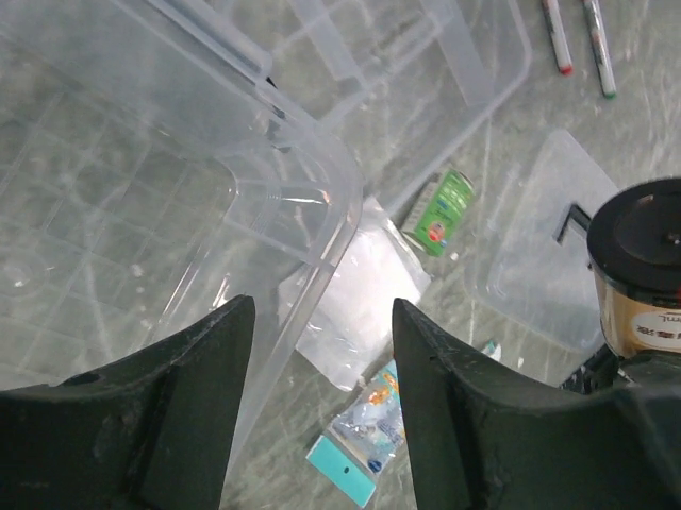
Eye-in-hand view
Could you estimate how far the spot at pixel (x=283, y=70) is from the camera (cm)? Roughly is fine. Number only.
25
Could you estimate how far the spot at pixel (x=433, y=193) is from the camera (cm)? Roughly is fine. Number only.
30
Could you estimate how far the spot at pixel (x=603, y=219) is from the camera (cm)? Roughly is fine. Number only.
14
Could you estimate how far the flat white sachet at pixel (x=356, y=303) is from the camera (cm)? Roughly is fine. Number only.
29
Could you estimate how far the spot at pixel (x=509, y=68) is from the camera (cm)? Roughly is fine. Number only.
34
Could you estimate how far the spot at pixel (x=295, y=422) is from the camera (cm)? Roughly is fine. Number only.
30
